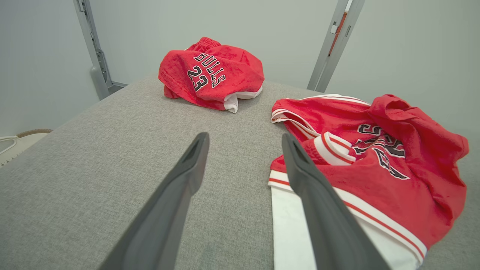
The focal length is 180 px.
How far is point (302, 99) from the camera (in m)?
0.311
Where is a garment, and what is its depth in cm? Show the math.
Pixel: (210, 74)
Edges: (162, 60), (261, 87)
Size in the image = √((261 − 162)² + (87 − 60)²) = 103 px
Physical size ≈ 17.1 cm
Depth = focal length × physical size / size in the image = 180 × 17.1 / 103 = 29.9 cm
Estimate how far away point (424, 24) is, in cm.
55.3
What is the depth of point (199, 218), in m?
0.177
